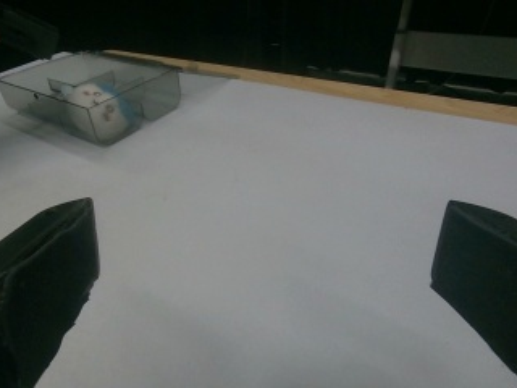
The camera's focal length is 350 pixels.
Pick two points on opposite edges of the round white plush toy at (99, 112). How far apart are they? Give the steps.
Real size ≈ 6.8 cm
Opposite edges: (74, 87), (121, 134)
Size in pixels = √((121 - 74)² + (134 - 87)²) = 66 px
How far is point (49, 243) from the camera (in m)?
0.066
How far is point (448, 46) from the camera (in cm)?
145.4
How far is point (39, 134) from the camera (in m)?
0.376
